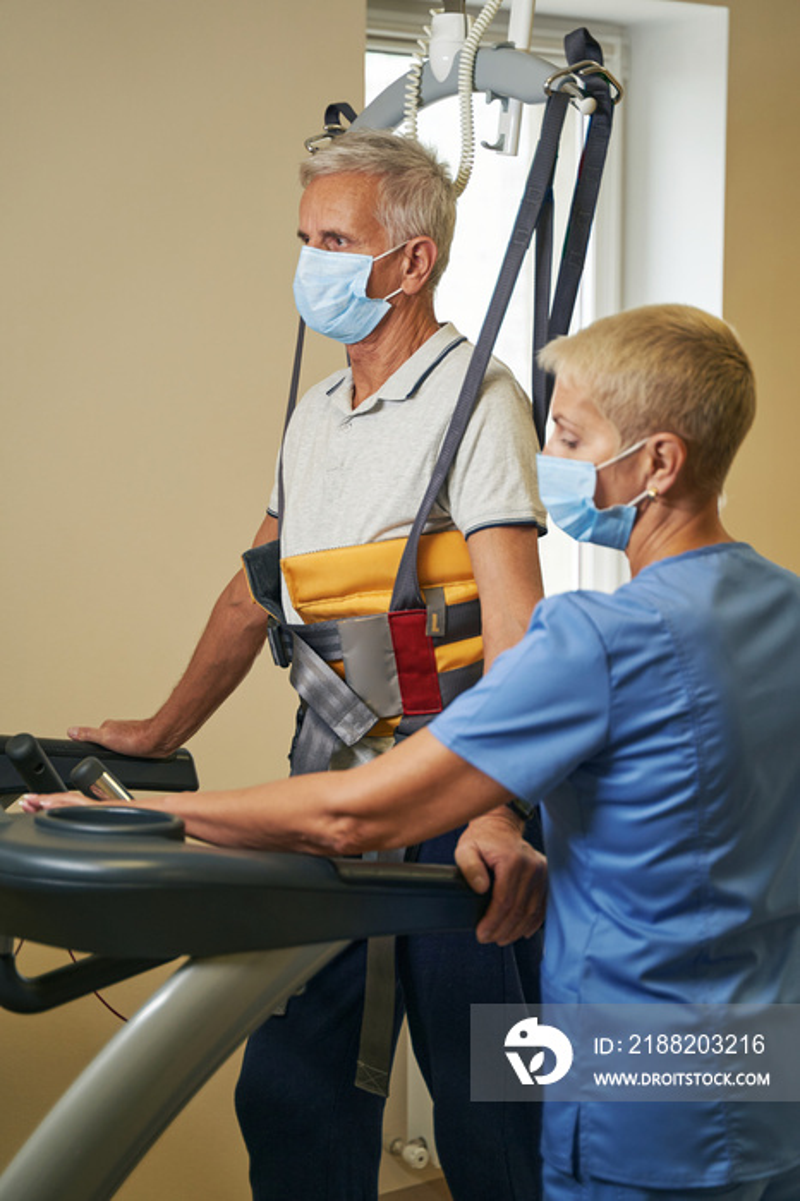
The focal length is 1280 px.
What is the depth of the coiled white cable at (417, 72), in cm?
179.3
